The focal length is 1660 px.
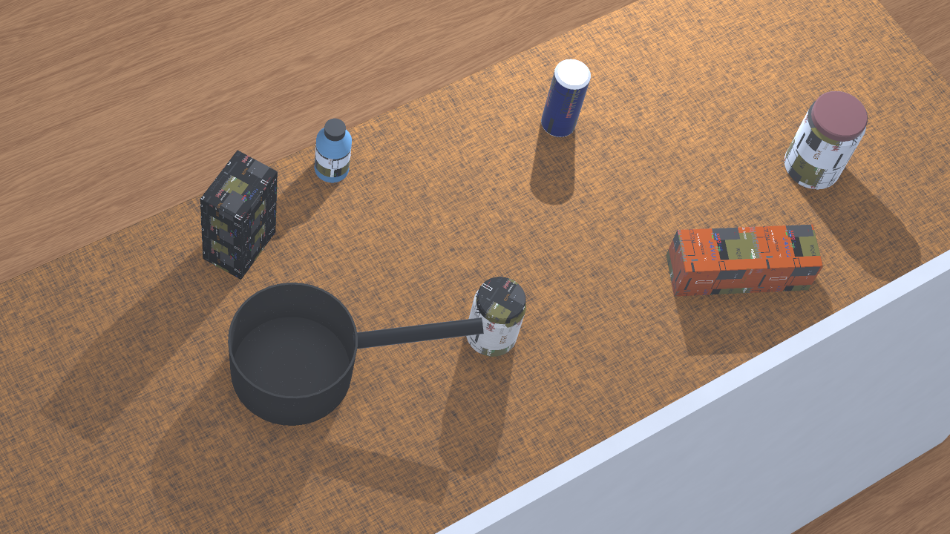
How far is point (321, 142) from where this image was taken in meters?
2.350

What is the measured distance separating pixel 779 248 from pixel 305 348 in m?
0.687

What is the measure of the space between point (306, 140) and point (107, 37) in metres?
0.461

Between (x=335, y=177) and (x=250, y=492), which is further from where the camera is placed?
(x=335, y=177)

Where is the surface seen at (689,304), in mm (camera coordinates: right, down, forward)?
(308, 54, 2392)

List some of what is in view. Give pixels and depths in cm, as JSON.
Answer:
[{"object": "bottle", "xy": [332, 151], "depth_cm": 235.0}]

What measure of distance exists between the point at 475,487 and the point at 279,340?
13.32 inches

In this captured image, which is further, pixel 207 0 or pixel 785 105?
pixel 207 0

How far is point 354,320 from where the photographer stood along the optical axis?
7.593ft

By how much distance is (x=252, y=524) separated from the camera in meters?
2.155

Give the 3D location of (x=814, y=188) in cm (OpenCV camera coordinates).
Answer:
(51.2, -11.8, 250.6)

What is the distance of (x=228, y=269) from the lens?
91.25 inches

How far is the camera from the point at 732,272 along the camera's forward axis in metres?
2.348

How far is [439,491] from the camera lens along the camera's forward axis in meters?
2.208

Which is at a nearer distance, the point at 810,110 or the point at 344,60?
the point at 810,110

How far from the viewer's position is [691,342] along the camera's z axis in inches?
93.00

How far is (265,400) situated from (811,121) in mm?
890

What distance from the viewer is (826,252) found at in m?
2.462
